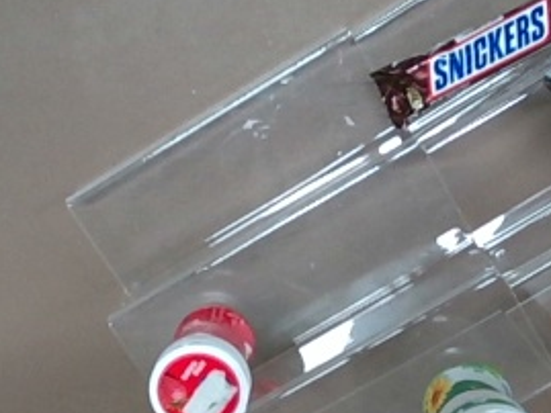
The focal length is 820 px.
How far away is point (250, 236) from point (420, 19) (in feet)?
0.617

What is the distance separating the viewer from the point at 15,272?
23.53 inches

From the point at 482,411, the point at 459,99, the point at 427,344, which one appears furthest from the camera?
the point at 459,99

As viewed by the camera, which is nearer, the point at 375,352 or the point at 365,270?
the point at 375,352

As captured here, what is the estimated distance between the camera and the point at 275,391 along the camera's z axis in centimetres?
55.8

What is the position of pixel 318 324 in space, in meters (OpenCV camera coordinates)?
(0.031, 0.085, 0.583)

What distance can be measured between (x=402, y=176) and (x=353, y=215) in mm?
44

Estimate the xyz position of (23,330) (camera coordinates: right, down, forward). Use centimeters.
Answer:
(-18.4, 9.1, 60.5)

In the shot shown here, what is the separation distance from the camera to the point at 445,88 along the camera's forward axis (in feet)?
1.619

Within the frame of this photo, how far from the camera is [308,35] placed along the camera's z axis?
0.562 m

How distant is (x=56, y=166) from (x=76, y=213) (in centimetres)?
3.5

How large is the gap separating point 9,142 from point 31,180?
0.030 metres

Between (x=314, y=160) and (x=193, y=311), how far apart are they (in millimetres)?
148

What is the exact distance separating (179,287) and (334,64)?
185 millimetres

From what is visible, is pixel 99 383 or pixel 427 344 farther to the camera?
pixel 99 383

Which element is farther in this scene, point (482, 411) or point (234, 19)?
point (234, 19)

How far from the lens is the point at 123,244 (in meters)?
0.586

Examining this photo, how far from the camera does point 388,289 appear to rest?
575mm

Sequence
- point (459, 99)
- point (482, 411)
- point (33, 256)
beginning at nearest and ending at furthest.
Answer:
point (482, 411) < point (459, 99) < point (33, 256)

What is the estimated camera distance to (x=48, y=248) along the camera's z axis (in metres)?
0.594

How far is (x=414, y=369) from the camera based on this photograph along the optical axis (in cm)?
45.5

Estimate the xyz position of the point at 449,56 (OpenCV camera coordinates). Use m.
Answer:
(0.104, -0.089, 0.485)

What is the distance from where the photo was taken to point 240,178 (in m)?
0.574
